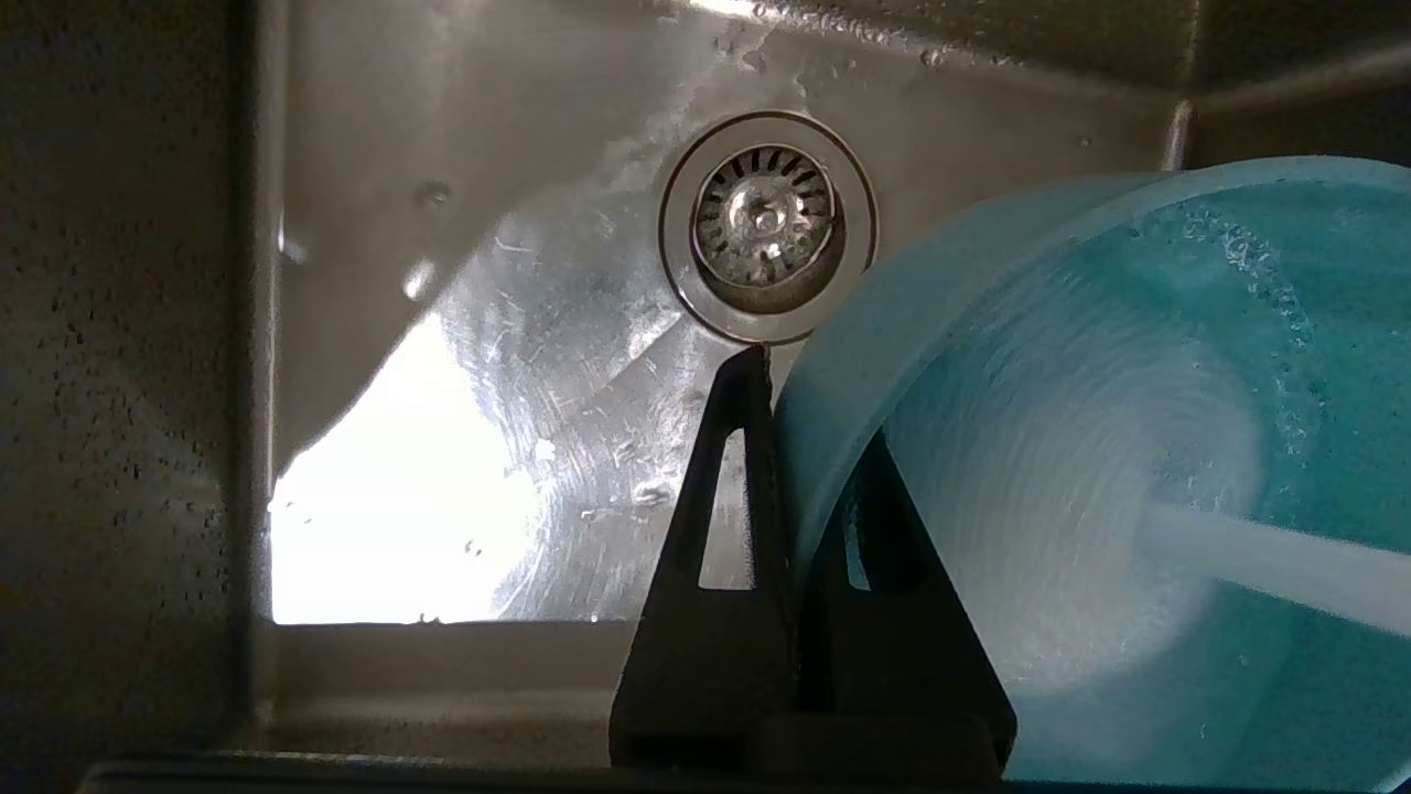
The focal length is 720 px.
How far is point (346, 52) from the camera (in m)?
0.307
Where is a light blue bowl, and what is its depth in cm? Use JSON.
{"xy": [1295, 266], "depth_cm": 12.6}
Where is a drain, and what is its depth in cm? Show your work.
Pixel: (766, 207)
Opposite edges: (699, 318), (831, 133)
Size in the image = sqrt((831 - 699)^2 + (318 - 133)^2) = 227 px
True size: about 11.7 cm
Distance = focal length * true size / size in the image = 720 * 11.7 / 227 = 37.1 cm
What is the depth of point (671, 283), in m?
0.368
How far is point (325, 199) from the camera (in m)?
0.315
